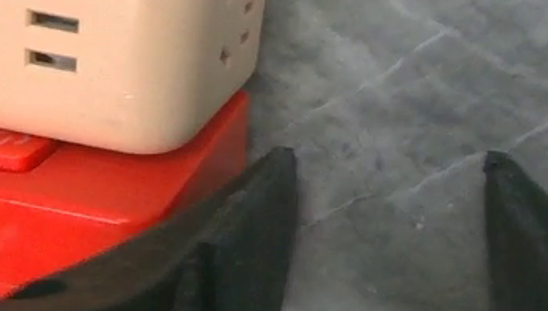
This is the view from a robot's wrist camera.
<question>Give the depth of pixel column 24, row 246 relative to the camera.</question>
<answer>About 117 millimetres</answer>
<question>Which one is deeper in the image, pixel column 15, row 170 or pixel column 152, row 241?</question>
<answer>Pixel column 15, row 170</answer>
<question>How far does the camera sit from pixel column 412, row 42?</question>
<answer>About 159 millimetres</answer>
<question>Which one is more distant from the lens: pixel column 374, row 62 or pixel column 137, row 23?</question>
<answer>Pixel column 374, row 62</answer>
<question>Does pixel column 529, row 23 fall at a range of less than 70 millimetres from the camera?</question>
<answer>No</answer>
